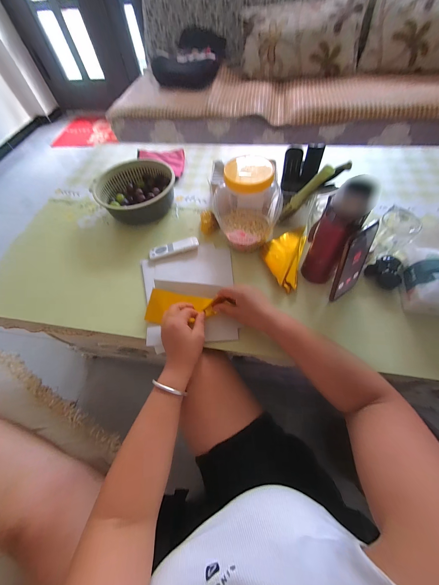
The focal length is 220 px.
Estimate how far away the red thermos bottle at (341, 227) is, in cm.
41.0
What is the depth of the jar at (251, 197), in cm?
49.9
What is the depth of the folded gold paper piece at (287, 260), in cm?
53.0
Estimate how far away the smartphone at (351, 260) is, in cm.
41.2
